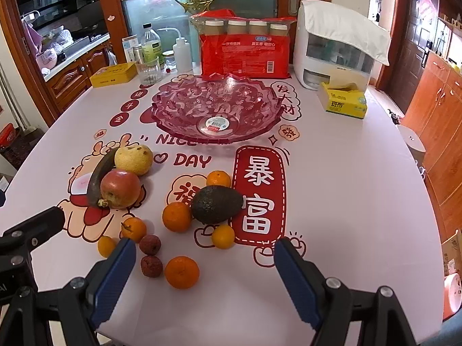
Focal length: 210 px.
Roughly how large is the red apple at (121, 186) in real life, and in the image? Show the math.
Real size ~ 6.5 cm
Endpoints: (121, 169), (121, 209)
Size in pixels = 209 - 169 = 40 px
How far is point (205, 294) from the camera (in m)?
0.256
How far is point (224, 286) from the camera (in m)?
0.261
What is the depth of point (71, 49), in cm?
118.6
